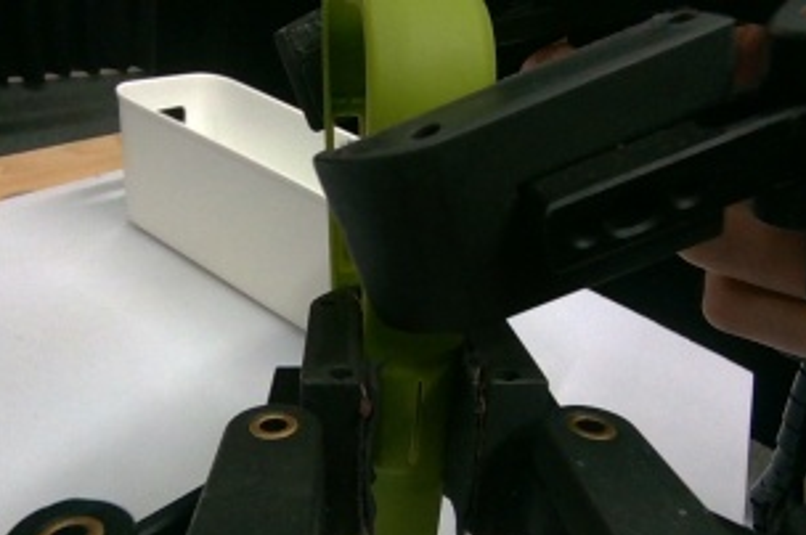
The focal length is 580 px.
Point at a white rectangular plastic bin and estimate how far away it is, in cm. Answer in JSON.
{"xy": [226, 197], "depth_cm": 33.7}
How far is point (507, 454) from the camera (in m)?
0.073
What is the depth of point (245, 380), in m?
0.315
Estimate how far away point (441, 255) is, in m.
0.061
